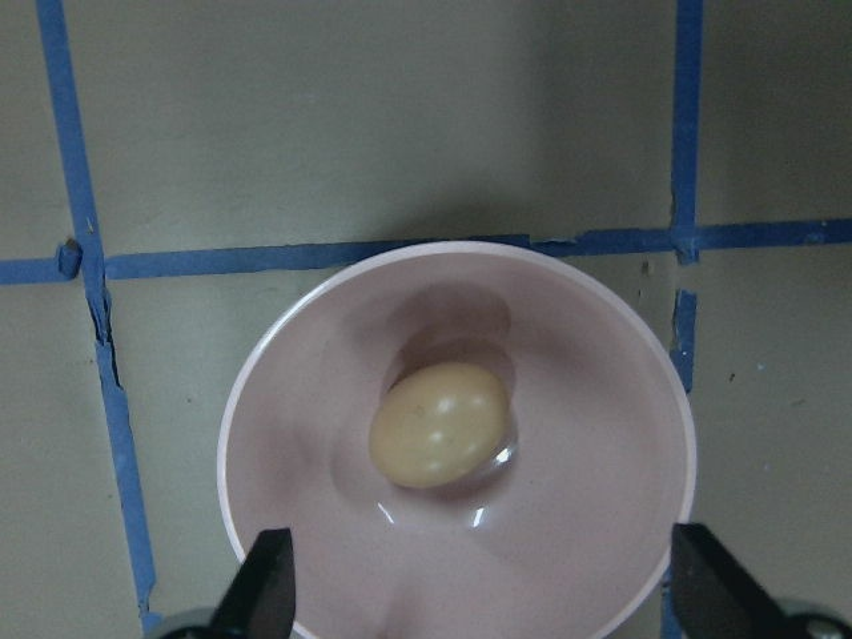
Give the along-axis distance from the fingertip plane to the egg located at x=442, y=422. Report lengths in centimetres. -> 6.3 cm in the pointing direction.
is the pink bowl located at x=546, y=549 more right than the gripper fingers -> yep
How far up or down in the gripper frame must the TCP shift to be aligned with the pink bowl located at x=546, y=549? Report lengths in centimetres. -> The gripper should go 3.4 cm down.
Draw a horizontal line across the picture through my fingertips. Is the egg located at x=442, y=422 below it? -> Nope.
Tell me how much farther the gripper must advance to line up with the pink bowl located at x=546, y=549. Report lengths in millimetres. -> Around 65 mm to go.
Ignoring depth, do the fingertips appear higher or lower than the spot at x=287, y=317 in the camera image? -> The fingertips are lower in the camera image.
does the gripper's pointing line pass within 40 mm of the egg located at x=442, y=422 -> yep
